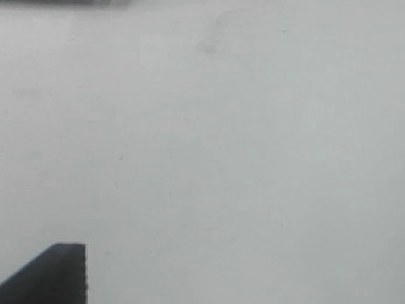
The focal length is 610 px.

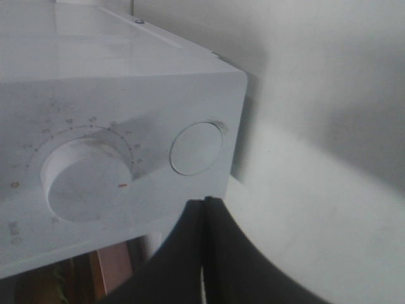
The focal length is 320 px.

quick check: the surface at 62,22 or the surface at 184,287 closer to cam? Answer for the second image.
the surface at 184,287
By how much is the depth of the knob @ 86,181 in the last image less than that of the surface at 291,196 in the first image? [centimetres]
25.9 centimetres
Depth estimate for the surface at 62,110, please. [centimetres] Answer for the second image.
13.3 centimetres
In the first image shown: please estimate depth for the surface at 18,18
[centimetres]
52.2 centimetres
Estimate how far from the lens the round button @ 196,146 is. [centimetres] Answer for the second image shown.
17.9 centimetres
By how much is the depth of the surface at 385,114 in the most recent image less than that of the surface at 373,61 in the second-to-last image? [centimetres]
33.7 centimetres
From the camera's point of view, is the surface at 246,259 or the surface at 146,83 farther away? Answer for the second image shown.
the surface at 146,83
